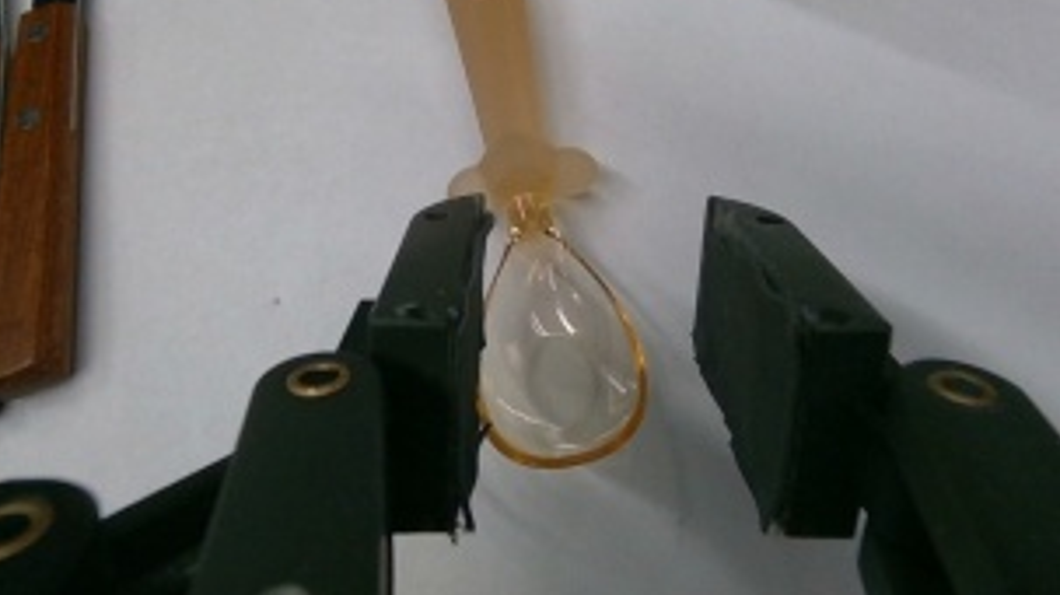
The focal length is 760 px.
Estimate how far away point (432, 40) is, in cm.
16.8
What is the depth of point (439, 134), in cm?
15.6
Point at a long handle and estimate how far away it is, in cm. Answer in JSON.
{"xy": [26, 323], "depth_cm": 14.1}
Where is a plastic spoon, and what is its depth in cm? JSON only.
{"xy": [561, 358], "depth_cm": 12.8}
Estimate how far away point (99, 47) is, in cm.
18.8
